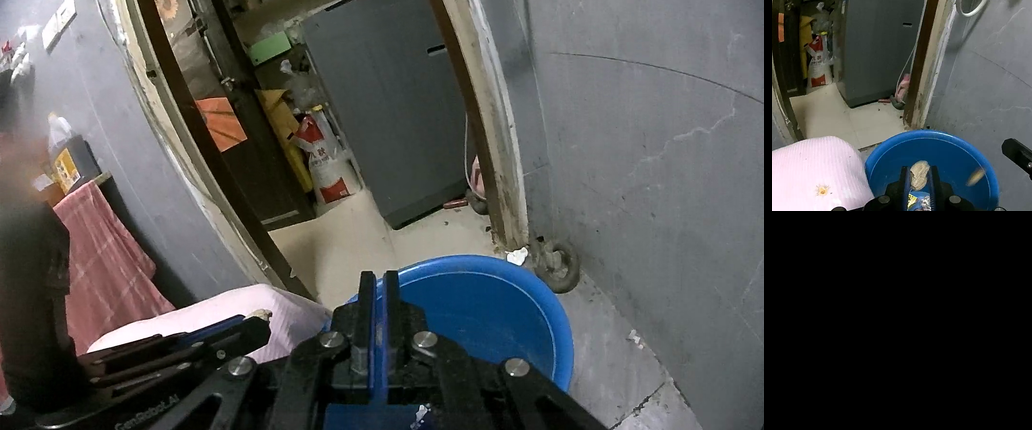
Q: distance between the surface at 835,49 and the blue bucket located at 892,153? 103.2 centimeters.
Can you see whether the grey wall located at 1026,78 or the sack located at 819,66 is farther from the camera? The sack.
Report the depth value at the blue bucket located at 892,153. 32.7 centimeters.
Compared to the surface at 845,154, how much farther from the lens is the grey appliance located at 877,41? 68.8 centimeters.
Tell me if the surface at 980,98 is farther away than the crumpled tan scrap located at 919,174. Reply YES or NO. YES.
